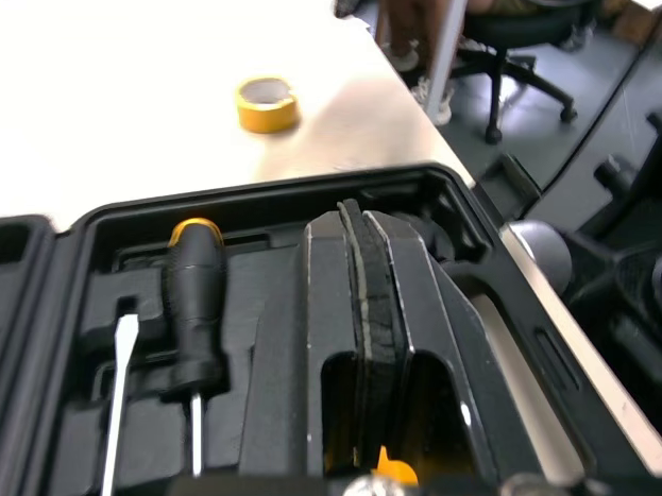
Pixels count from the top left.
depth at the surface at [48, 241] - 19.1 centimeters
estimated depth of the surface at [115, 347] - 16.5 centimeters
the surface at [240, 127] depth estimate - 31.7 centimeters
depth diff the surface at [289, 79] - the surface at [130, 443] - 23.7 centimeters
